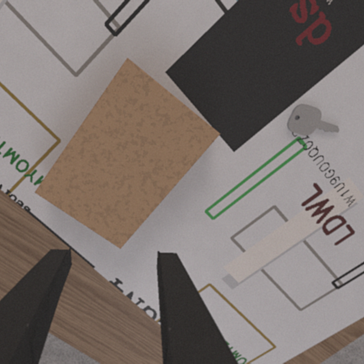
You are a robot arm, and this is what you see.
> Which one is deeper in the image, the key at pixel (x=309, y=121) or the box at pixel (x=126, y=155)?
key
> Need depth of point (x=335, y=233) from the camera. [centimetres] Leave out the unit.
29.8
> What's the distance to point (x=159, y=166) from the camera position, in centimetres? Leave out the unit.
22.3
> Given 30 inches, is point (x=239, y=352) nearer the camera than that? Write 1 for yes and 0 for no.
1
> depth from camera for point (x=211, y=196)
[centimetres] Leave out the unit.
27.0
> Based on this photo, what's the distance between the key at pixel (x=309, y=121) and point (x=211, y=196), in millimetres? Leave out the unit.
100
